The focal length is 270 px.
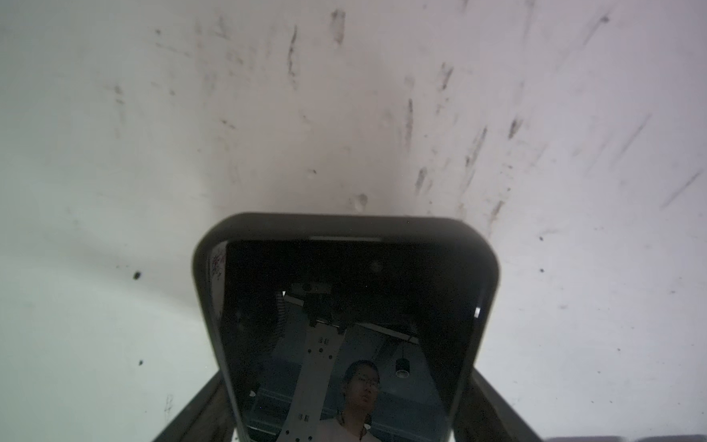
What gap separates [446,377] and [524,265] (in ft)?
0.183

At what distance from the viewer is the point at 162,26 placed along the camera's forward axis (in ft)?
0.223

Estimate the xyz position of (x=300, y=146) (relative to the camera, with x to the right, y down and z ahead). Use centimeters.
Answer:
(-1.7, -2.1, 8.4)

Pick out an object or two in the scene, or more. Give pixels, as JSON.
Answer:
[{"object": "black phone case", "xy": [343, 224]}]

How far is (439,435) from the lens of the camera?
0.315 feet

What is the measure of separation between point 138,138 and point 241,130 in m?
0.029

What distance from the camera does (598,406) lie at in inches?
6.17

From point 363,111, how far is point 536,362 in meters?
0.141

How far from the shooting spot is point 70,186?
0.078 metres

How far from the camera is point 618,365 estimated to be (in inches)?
5.70

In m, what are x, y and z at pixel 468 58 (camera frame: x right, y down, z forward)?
(0.034, -0.045, 0.081)

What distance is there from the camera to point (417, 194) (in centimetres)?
9.5

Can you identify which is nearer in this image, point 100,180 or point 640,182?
point 100,180

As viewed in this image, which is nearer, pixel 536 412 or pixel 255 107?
pixel 255 107

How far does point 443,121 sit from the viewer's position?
8.7 cm

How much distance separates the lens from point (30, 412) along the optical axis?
0.346 ft

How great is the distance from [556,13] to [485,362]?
130mm

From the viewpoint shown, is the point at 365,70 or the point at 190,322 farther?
the point at 190,322
